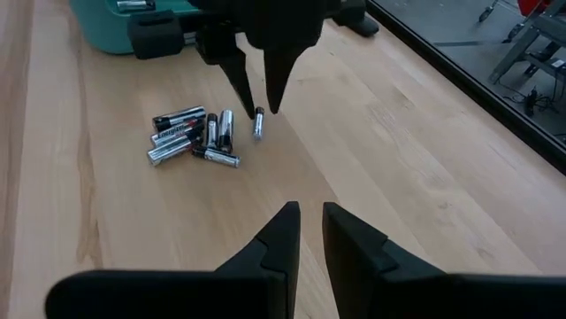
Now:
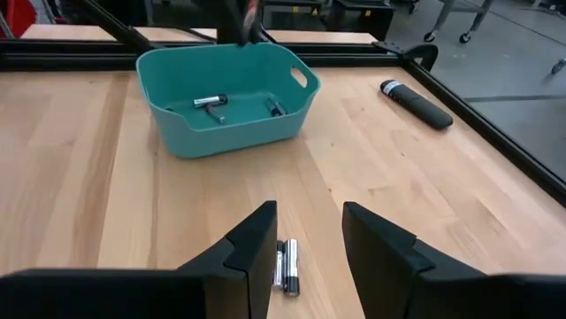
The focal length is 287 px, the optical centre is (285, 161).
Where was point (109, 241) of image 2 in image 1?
[35, 122]
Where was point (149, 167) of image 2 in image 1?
[72, 62]
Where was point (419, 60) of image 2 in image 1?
out of view
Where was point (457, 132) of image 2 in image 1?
[383, 38]
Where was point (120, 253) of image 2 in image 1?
[49, 132]
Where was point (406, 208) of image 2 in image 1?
[333, 93]
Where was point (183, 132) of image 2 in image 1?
[104, 17]
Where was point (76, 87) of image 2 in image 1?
out of view
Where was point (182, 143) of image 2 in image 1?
[106, 33]
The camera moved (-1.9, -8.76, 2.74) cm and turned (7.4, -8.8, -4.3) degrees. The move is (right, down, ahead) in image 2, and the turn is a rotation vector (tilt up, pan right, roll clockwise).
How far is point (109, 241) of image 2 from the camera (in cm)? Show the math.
Match in image 1: (35, 122)
Lens distortion: small
Without the rotation = (35, 122) rotated by (-7.4, 8.8, 4.3) degrees = (108, 147)
Disparity in y = 147 - 241 = -94 px
Pixels from centre = 147 - 161 = -14 px
Depth = (focal length · move down - pixels from centre · move ahead) / disparity = (287 · (-8.76) - (-14) · 2.74) / (-94) = (-2514.12 - (-38.36)) / (-94) = -2475.76 / (-94) = 26.3 cm
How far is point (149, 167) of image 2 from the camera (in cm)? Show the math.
Match in image 1: (72, 62)
Lens distortion: small
Without the rotation = (72, 62) rotated by (-7.4, 8.8, 4.3) degrees = (145, 97)
Disparity in y = 97 - 167 = -70 px
Pixels from centre = 97 - 161 = -64 px
Depth = (focal length · move down - pixels from centre · move ahead) / disparity = (287 · (-8.76) - (-64) · 2.74) / (-70) = (-2514.12 - (-175.36)) / (-70) = -2338.76 / (-70) = 33.4 cm
